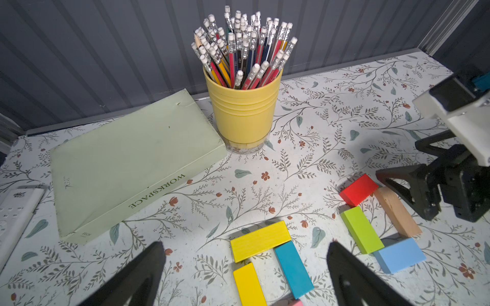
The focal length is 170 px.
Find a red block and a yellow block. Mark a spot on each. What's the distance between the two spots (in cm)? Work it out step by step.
Red block: at (363, 187), depth ~ 29.8 cm
Yellow block: at (271, 236), depth ~ 26.2 cm
Offset in the image plane ~ 17.7 cm
Depth offset = 29.8 - 26.2 = 3.6 cm
Straight-line distance = sqrt(offset in the image plane**2 + depth offset**2) = sqrt(17.7**2 + 3.6**2) = 18.1 cm
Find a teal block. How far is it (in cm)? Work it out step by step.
Position in the image: (300, 283)
Opposite edges: (284, 274), (303, 265)
Size in pixels = sqrt((303 - 284)**2 + (274 - 265)**2) = 21 px
Real size ~ 3.0 cm
Depth = focal length * real size / size in pixels = 170 * 3.0 / 21 = 24.3 cm
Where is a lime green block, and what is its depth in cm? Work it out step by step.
Position in the image: (359, 227)
Opposite edges: (352, 236), (371, 225)
Size in pixels = sqrt((371 - 352)**2 + (236 - 225)**2) = 22 px
Real size ~ 3.3 cm
Depth = focal length * real size / size in pixels = 170 * 3.3 / 22 = 25.5 cm
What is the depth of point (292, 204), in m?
0.300
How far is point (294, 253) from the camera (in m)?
0.250
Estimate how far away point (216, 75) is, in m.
0.227
